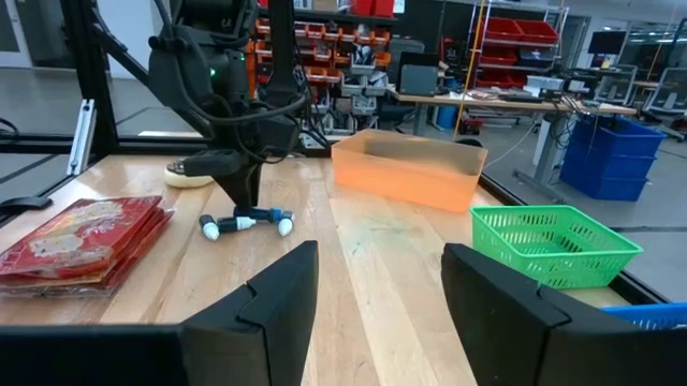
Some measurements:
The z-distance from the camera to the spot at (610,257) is 36.4 centimeters.
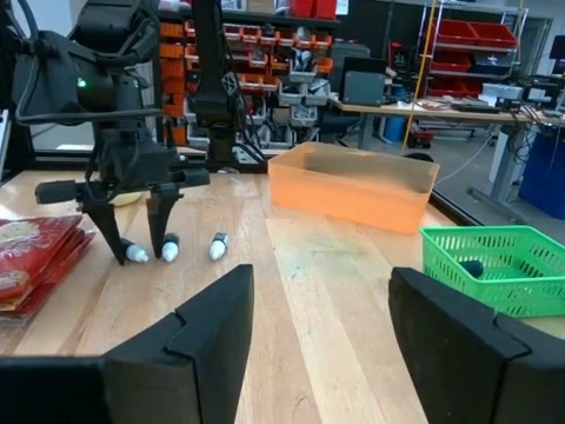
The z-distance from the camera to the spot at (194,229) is 52.6 centimeters.
